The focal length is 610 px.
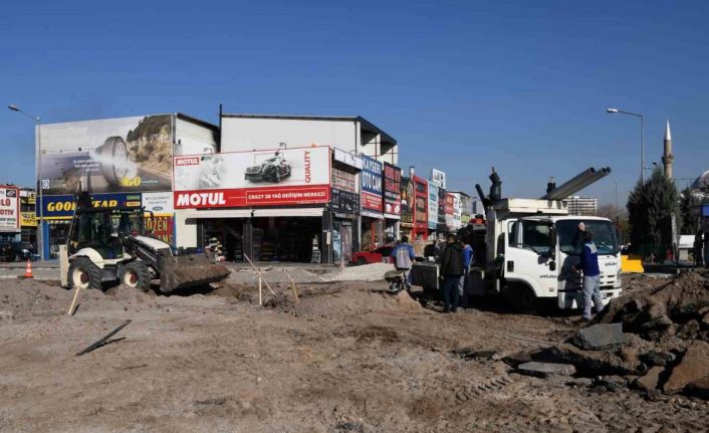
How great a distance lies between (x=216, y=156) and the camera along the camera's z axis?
37656 mm

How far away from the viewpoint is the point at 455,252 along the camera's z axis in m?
13.0

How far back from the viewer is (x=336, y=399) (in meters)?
6.35

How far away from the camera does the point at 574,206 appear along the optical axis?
37031 millimetres

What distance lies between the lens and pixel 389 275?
16.1 meters

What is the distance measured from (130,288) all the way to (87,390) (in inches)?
358

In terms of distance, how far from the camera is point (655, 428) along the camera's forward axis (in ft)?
17.2

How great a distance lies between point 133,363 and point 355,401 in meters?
3.44

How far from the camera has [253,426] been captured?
5562 millimetres

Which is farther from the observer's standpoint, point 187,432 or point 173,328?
point 173,328

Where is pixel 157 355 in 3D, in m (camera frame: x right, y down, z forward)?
(-2.77, 1.95, 8.62)

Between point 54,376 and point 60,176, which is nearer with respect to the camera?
point 54,376

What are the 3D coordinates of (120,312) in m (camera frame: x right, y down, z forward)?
(-4.94, 2.03, 12.93)

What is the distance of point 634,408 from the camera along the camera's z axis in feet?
18.9

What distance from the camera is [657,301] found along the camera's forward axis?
918 cm

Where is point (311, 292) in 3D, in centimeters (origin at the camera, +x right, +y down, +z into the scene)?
(-121, 216, 1739)

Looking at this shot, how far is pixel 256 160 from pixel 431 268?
23.5m

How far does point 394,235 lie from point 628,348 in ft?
132

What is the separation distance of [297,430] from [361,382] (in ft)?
5.48

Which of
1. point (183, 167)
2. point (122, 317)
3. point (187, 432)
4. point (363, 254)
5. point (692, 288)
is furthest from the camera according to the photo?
point (183, 167)

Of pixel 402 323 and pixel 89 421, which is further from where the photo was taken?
pixel 402 323

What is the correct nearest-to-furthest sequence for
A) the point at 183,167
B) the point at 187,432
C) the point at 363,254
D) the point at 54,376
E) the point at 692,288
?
the point at 187,432
the point at 54,376
the point at 692,288
the point at 363,254
the point at 183,167

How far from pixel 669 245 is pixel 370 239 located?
749 inches
